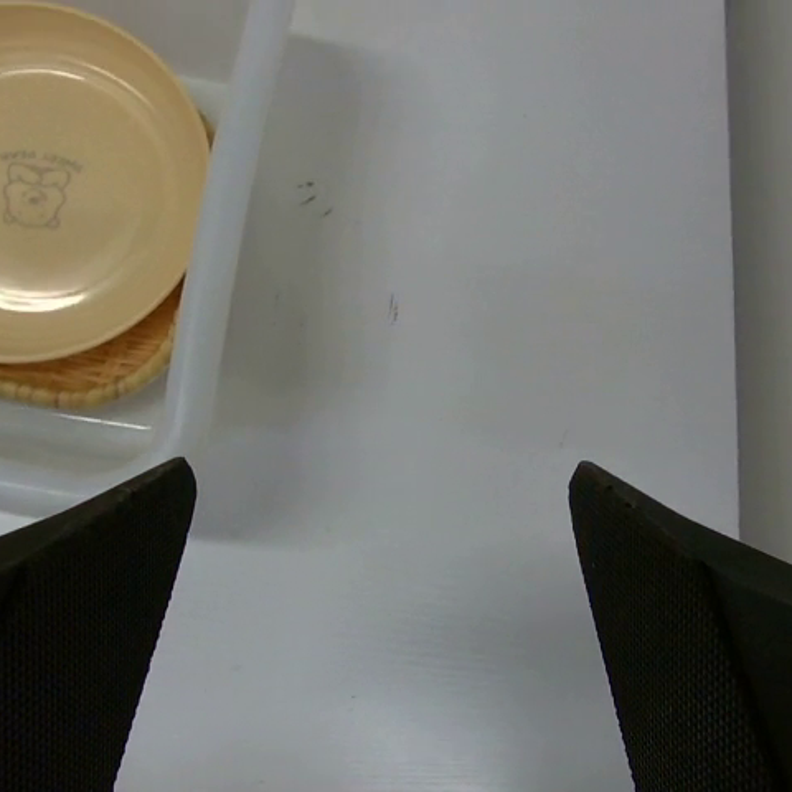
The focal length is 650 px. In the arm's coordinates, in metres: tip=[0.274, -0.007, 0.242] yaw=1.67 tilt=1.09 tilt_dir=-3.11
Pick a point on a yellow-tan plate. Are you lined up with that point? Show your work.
Yellow-tan plate: pixel (37, 147)
Spot straight below the gripper: (347, 508)
Offset right in the picture ≈ -0.179 m
Offset up in the picture ≈ 0.196 m
Picture right, in the arm's axes = (cos(yaw), sin(yaw)) = (cos(1.67), sin(1.67)) = (-0.099, 0.995)
Picture up, in the arm's axes = (-sin(yaw), cos(yaw)) = (-0.995, -0.099)
Move = offset right × picture right + offset up × picture up = -0.179 × (-0.099, 0.995) + 0.196 × (-0.995, -0.099) = (-0.177, -0.198) m
Target = tip + move = (0.274, -0.007) + (-0.177, -0.198) = (0.097, -0.205) m
Distance to move = √((-0.177)² + (-0.198)²) = 0.266 m
Lined up (within 0.02 m)? 0.266 ≥ 0.02, so no
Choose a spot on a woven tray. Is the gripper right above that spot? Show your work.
Woven tray: pixel (106, 372)
Spot straight below the gripper: (347, 508)
Offset right in the picture ≈ -0.132 m
Offset up in the picture ≈ 0.069 m
Picture right, in the arm's axes = (cos(yaw), sin(yaw)) = (cos(1.67), sin(1.67)) = (-0.099, 0.995)
Picture up, in the arm's axes = (-sin(yaw), cos(yaw)) = (-0.995, -0.099)
Move = offset right × picture right + offset up × picture up = -0.132 × (-0.099, 0.995) + 0.069 × (-0.995, -0.099) = (-0.056, -0.138) m
Target = tip + move = (0.274, -0.007) + (-0.056, -0.138) = (0.218, -0.145) m
Distance to move = √((-0.056)² + (-0.138)²) = 0.149 m
Lined up (within 0.02 m)? 0.149 ≥ 0.02, so no
